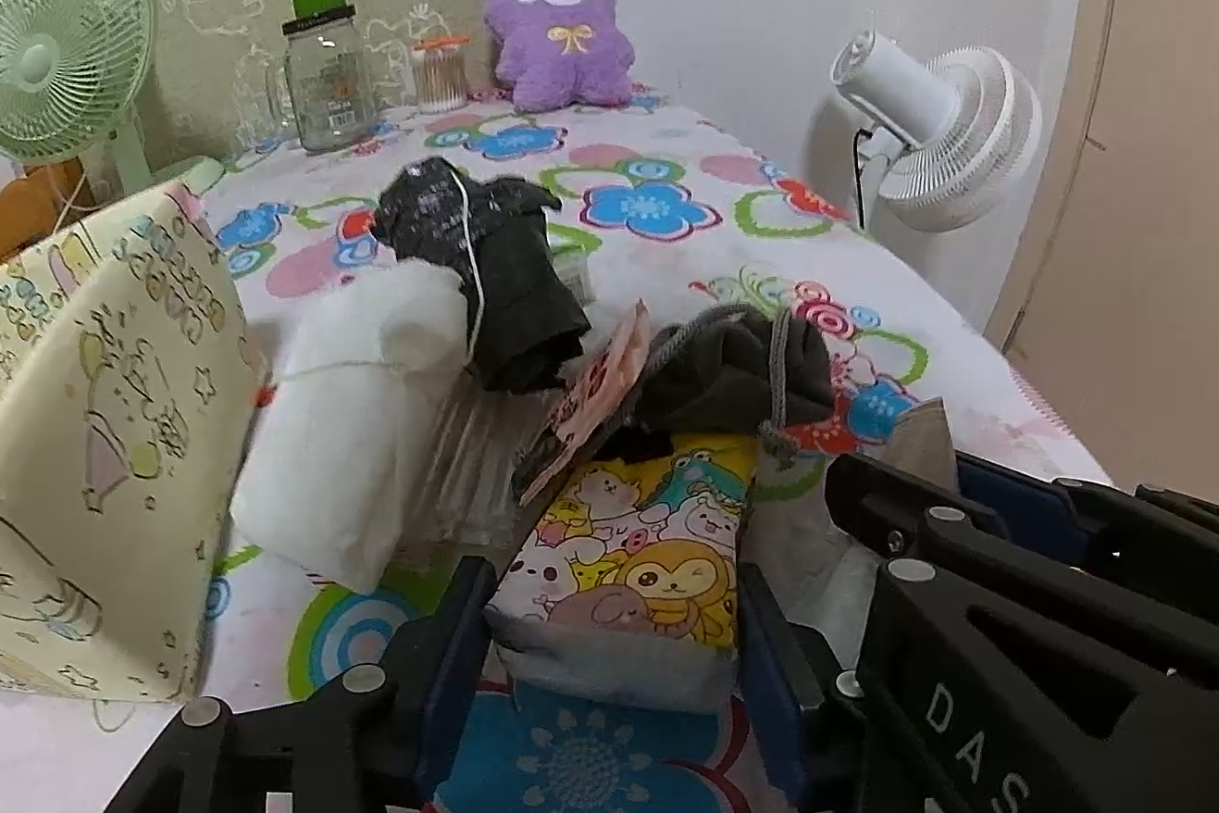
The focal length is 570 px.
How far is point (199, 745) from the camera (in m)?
0.054
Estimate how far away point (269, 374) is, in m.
0.224
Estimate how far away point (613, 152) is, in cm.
39.4
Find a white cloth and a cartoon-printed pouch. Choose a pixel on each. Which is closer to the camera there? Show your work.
White cloth: pixel (339, 456), depth: about 13.7 cm
Cartoon-printed pouch: pixel (616, 602), depth: about 10.4 cm
Comparison: 10.4 < 13.7
Closer: cartoon-printed pouch
